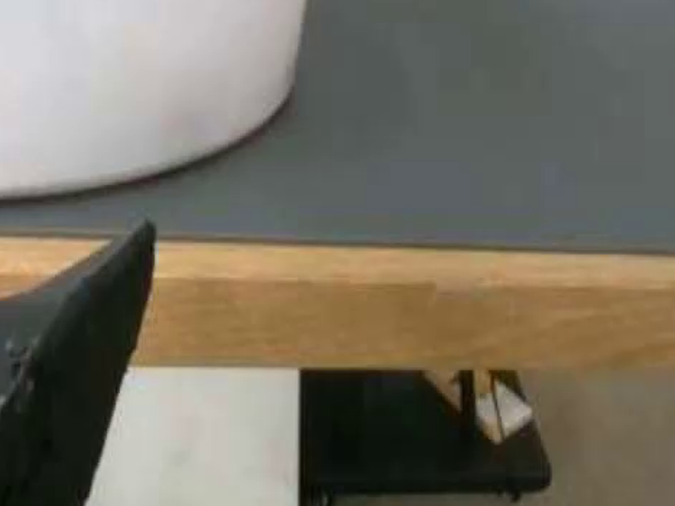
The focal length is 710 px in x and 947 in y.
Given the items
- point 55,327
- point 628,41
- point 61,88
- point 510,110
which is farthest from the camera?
point 628,41

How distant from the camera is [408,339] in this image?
20.7 cm

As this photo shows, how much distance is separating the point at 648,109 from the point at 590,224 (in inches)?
4.24

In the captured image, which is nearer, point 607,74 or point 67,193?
point 67,193

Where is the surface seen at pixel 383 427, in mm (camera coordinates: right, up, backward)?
(82, -235, -1262)

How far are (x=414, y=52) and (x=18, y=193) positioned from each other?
202 mm

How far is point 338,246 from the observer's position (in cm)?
20.7

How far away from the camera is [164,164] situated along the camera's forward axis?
22.0cm

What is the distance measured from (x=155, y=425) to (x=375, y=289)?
3.044 feet

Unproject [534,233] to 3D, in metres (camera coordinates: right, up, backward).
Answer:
(0.061, 0.005, -0.218)

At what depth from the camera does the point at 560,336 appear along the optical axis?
208mm

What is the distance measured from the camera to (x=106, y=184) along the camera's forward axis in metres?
0.214

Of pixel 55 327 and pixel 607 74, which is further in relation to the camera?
pixel 607 74

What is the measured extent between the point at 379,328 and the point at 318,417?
102.2cm

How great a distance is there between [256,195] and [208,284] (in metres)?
0.036

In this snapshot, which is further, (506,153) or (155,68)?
(506,153)

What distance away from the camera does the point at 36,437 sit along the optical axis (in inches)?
3.52

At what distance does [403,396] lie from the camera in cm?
132.3

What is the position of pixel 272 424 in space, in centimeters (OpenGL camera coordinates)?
(-9.9, -19.5, -107.0)

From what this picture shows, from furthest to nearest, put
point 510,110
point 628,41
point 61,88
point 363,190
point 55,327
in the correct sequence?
point 628,41 → point 510,110 → point 363,190 → point 61,88 → point 55,327

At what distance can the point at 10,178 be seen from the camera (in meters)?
0.203

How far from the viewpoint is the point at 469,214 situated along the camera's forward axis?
22.3 centimetres

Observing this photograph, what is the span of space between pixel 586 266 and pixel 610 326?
15 millimetres
